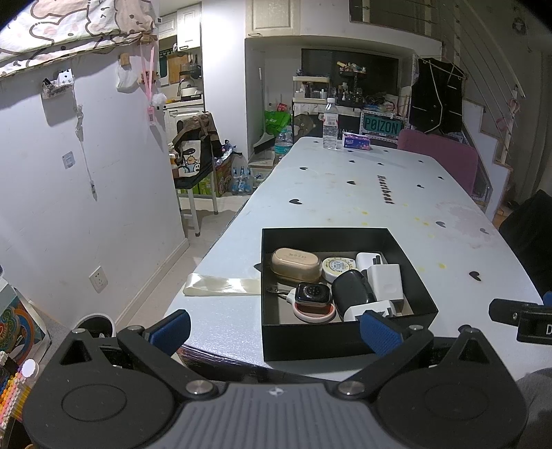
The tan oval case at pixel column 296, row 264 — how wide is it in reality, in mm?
42 millimeters
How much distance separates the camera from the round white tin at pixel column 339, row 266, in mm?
375 millimeters
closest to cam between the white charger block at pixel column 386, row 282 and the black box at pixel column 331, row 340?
the black box
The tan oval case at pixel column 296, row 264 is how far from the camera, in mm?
351 millimeters
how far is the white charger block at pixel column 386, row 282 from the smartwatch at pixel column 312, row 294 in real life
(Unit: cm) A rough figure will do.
10 centimeters
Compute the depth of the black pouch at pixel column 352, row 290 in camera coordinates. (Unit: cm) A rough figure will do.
32 centimeters
